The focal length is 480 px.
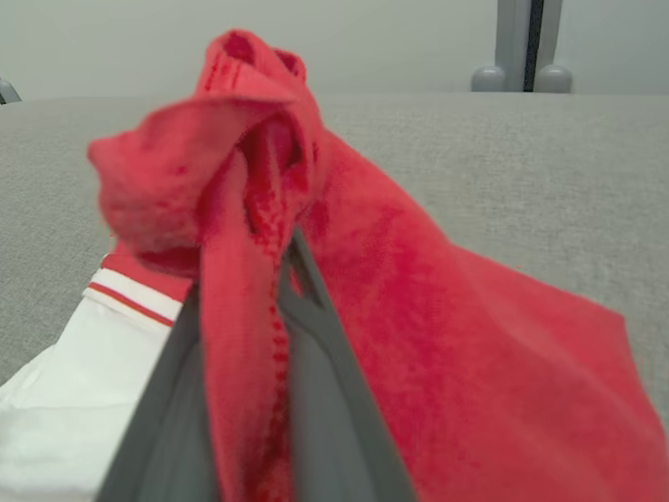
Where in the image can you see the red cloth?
[451,370]

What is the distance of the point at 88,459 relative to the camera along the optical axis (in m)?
0.150

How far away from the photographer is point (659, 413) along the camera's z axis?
171 millimetres

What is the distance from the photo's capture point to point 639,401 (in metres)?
0.167

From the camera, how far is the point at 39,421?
0.514ft

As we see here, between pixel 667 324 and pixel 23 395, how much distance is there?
25.2 cm

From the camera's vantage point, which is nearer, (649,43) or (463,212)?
(463,212)

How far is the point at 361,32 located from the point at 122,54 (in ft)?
1.414

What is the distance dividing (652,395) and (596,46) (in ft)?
1.613

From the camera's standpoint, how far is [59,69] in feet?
2.722

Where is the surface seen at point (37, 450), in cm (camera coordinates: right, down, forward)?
(-9.9, 6.8, 15.1)

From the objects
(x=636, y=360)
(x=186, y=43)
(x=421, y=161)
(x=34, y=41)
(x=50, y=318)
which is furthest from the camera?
(x=34, y=41)

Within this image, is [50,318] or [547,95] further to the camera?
[547,95]

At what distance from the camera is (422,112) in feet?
1.100

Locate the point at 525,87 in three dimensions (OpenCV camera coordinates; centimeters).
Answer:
(23.5, -20.4, 61.0)

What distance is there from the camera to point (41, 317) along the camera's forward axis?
23.4cm

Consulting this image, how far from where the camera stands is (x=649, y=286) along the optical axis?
8.04 inches

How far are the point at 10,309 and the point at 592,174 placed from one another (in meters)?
0.316
